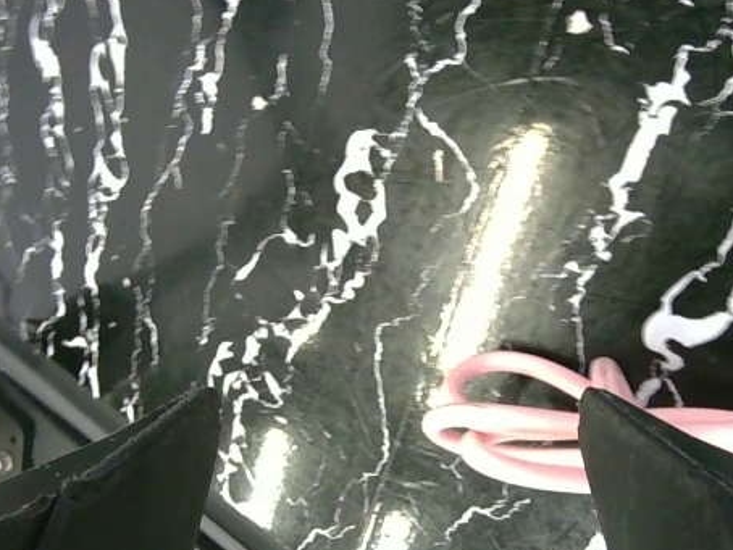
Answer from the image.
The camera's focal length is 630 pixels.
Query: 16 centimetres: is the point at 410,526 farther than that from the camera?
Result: Yes.
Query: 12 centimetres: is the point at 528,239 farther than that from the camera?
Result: Yes.
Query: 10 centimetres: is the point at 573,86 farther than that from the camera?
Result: Yes.
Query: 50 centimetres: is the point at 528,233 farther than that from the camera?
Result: No.
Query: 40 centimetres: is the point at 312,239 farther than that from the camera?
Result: No.
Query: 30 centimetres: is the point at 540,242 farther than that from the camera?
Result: No.
